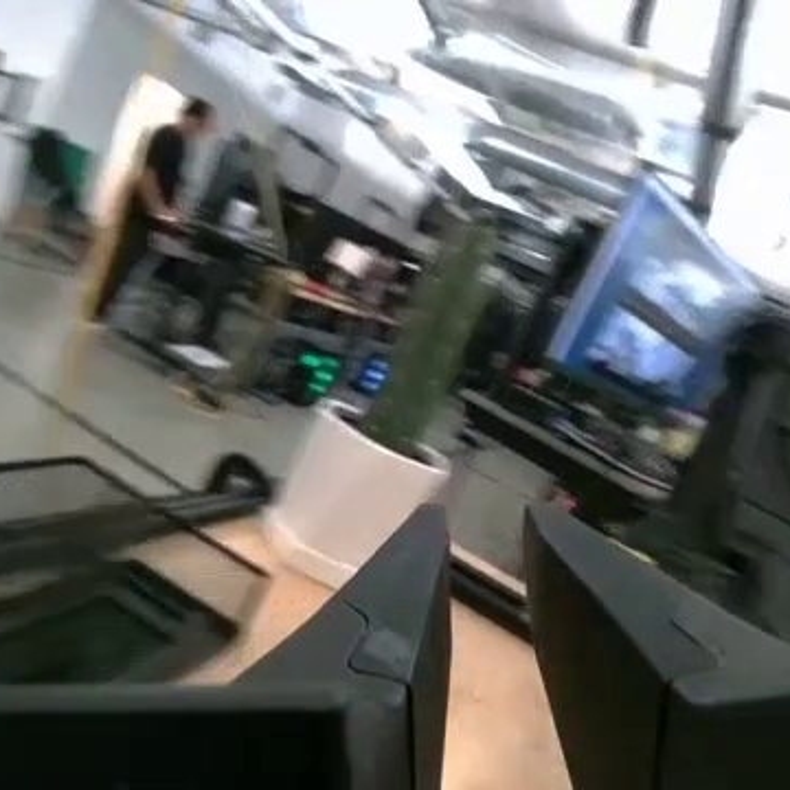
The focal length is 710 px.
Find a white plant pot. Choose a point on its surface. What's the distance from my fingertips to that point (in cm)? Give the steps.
Where the fingertips would meet: pixel (481, 526), depth ≈ 11.0 cm
White plant pot: pixel (354, 490), depth ≈ 62.6 cm
Forward = object depth - fingertip depth = 62.6 - 11.0 = 51.6 cm
Right of the fingertips ≈ -6.4 cm
Down from the fingertips ≈ 5.8 cm
Straight-line distance = sqrt(forward^2 + right^2 + down^2) = sqrt(51.6^2 + (-6.4)^2 + 5.8^2) = 52.3 cm
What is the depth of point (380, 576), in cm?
7.9
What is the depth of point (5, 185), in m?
5.497
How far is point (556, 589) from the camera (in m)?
0.086
